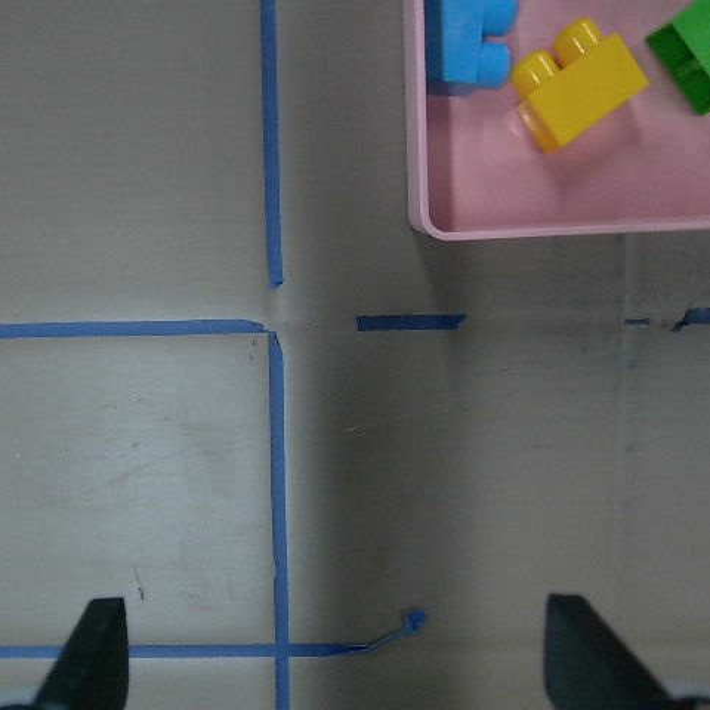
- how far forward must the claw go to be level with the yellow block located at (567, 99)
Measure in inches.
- approx. 10.9 inches
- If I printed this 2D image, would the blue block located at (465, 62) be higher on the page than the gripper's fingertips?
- yes
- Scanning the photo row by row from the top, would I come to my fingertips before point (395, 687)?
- yes
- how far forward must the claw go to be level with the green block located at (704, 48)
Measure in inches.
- approx. 10.8 inches
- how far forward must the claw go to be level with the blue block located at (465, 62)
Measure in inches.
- approx. 10.9 inches
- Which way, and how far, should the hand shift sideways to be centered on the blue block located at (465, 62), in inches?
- 3.6 inches to the right
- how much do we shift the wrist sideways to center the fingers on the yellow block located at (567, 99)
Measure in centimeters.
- 15.5 centimeters to the right
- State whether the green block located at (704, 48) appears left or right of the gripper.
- right
